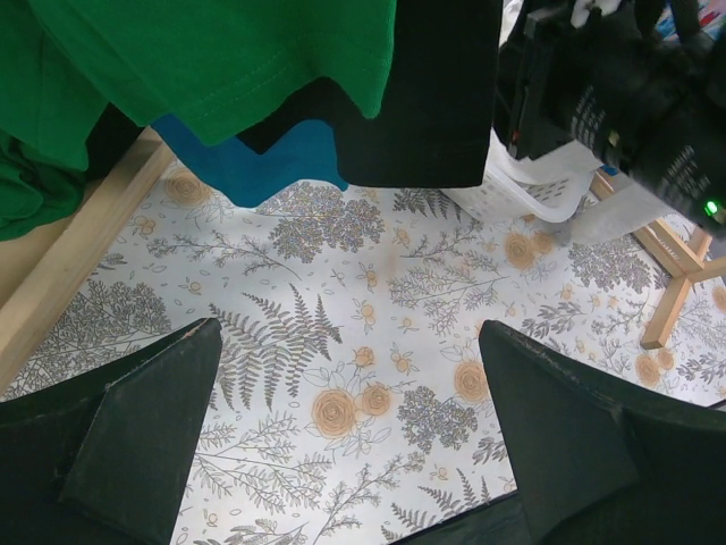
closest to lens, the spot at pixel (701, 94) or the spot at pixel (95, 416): The spot at pixel (95, 416)
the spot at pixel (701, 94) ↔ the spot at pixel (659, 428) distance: 19.0 centimetres
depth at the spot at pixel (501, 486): 42.2 centimetres
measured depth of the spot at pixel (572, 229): 56.4 centimetres
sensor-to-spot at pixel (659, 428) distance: 6.3 centimetres
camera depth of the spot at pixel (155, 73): 15.7 centimetres
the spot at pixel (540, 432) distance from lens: 10.3 centimetres
